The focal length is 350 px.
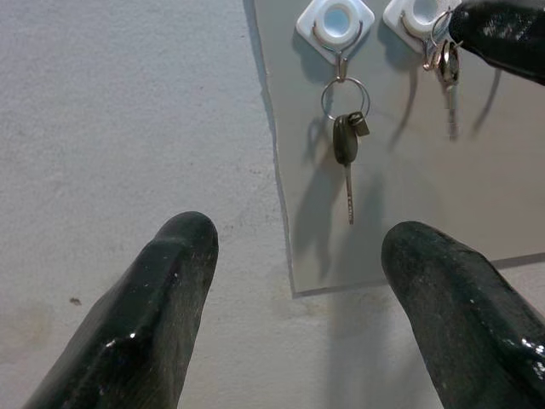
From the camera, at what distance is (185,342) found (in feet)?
0.249

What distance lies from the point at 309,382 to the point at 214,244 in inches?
11.38

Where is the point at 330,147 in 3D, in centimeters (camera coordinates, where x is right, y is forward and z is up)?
(4.2, 26.4, 4.3)

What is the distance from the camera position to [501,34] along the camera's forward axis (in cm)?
12.3

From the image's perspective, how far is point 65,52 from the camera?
0.239 meters

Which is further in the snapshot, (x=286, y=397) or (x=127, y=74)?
(x=286, y=397)

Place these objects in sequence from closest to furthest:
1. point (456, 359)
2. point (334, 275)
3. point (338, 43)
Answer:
point (456, 359)
point (338, 43)
point (334, 275)

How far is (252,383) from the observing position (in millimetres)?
335

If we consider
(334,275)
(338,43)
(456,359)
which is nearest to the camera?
(456,359)

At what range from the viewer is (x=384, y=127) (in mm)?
263

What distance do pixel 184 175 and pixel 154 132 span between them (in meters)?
0.038

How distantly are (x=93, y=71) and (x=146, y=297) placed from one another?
23.8 centimetres

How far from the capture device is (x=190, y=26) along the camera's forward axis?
240 millimetres

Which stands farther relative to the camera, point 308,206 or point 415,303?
point 308,206

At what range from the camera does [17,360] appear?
314 millimetres

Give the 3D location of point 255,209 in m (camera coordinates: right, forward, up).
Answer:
(-0.015, 0.282, -0.003)

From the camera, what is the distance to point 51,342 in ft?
1.018

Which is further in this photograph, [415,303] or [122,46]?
[122,46]

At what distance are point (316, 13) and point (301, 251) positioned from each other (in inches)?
7.06

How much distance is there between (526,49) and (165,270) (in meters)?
0.137

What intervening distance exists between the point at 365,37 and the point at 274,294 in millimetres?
216

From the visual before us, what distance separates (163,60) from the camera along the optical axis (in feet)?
0.806

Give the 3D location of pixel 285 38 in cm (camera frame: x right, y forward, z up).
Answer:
(0.8, 24.2, 11.6)
